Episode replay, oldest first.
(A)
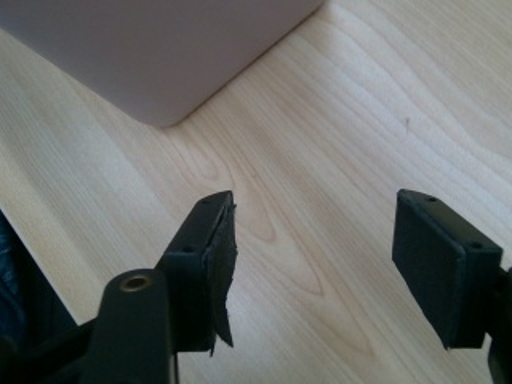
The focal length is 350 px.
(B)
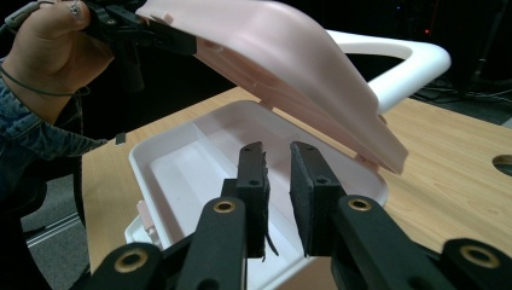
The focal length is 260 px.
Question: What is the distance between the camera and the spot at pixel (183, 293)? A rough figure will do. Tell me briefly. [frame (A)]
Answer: About 73 millimetres.

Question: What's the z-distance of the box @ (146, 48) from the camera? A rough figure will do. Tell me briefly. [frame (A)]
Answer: It's roughly 153 millimetres from the lens.

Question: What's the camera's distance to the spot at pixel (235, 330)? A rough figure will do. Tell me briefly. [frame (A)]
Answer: 194 millimetres, roughly.

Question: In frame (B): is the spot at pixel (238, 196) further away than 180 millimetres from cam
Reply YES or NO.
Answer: NO

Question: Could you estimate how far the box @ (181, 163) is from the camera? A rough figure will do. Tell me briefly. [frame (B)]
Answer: That's 287 millimetres.

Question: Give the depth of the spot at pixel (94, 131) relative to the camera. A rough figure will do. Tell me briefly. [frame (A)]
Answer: Around 230 millimetres.

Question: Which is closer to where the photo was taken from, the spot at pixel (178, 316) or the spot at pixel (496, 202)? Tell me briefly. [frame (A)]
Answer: The spot at pixel (178, 316) is nearer the lens.

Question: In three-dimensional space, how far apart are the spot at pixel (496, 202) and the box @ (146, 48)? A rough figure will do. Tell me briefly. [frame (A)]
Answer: Somewhere around 191 millimetres.

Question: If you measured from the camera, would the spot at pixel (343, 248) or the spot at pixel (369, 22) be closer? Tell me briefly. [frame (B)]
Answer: The spot at pixel (343, 248) is closer to the camera.

